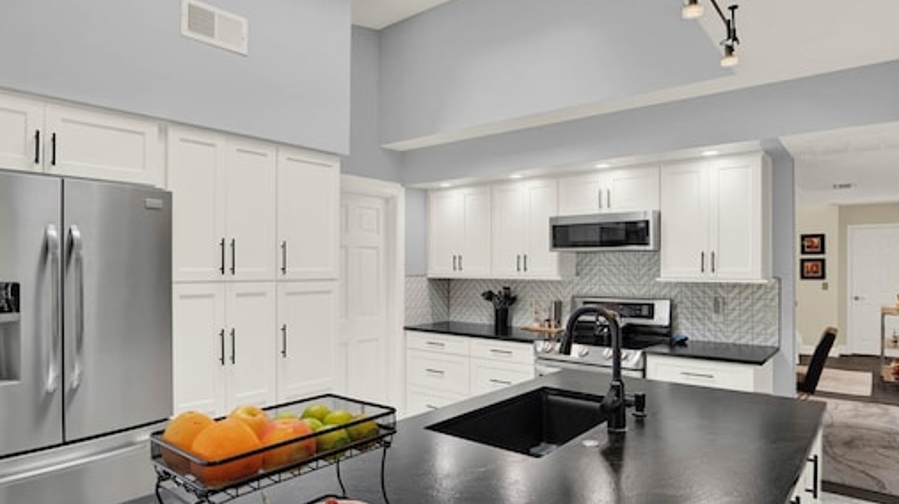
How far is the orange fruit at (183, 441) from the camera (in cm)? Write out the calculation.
Edges: (198, 411), (173, 469)
True span ~ 10.0 cm
Span in the image = sqrt((198 - 173)**2 + (469 - 411)**2) = 63 px
Focal length ~ 570 px
Distance from the camera = focal length * true span / span in the image = 570 * 10.0 / 63 = 90.5 cm
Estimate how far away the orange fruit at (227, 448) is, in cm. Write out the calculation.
Edges: (190, 448), (260, 448)
True span ~ 10.3 cm
Span in the image = 260 - 190 = 70 px
Distance from the camera = focal length * true span / span in the image = 570 * 10.3 / 70 = 83.9 cm
